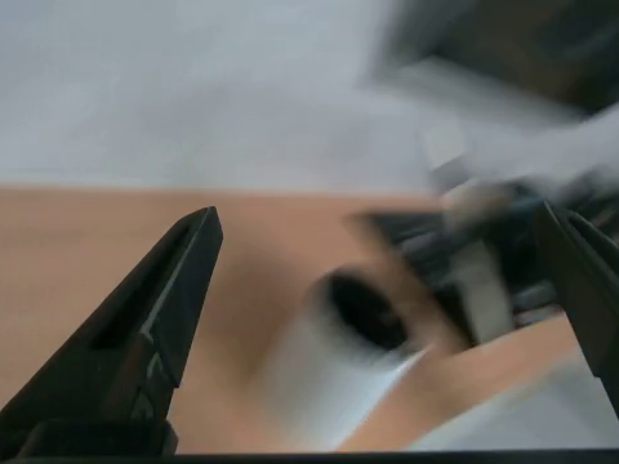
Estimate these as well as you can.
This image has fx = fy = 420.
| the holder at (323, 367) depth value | 463 millimetres |
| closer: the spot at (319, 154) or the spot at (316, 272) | the spot at (316, 272) |
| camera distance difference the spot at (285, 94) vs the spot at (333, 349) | 410 millimetres |
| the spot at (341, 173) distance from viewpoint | 1121 millimetres |
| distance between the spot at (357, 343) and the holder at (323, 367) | 48 millimetres |
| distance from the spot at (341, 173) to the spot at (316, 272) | 351 millimetres |
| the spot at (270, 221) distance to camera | 935 millimetres |
